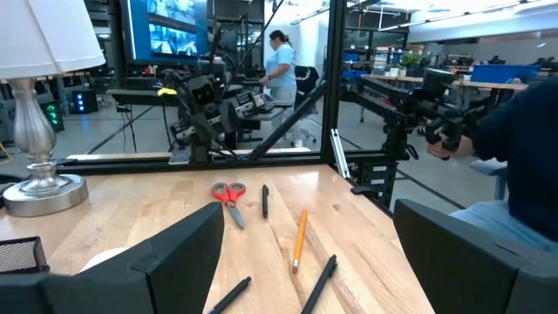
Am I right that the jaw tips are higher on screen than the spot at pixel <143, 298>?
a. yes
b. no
a. yes
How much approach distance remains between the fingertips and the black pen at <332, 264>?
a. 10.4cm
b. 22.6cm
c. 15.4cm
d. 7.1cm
b. 22.6cm
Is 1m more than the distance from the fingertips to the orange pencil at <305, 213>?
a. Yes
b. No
a. Yes
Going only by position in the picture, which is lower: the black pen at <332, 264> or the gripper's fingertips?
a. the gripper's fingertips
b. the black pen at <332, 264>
b. the black pen at <332, 264>
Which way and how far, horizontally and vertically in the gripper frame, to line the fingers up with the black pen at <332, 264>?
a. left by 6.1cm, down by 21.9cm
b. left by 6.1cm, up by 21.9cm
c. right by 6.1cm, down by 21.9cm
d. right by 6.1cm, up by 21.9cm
c. right by 6.1cm, down by 21.9cm
